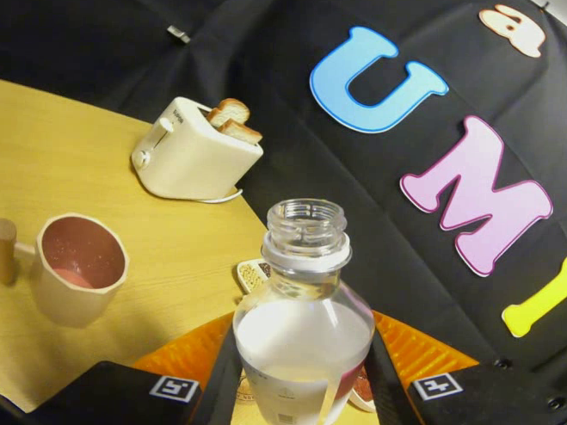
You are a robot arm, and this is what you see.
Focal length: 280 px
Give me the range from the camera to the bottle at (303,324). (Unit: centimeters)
about 10.2 cm
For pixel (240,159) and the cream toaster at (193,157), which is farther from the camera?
pixel (240,159)
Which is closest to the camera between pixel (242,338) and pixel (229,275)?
pixel (242,338)
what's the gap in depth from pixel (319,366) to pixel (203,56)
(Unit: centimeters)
about 75.9 cm
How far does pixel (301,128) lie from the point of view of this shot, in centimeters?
about 68.4 cm
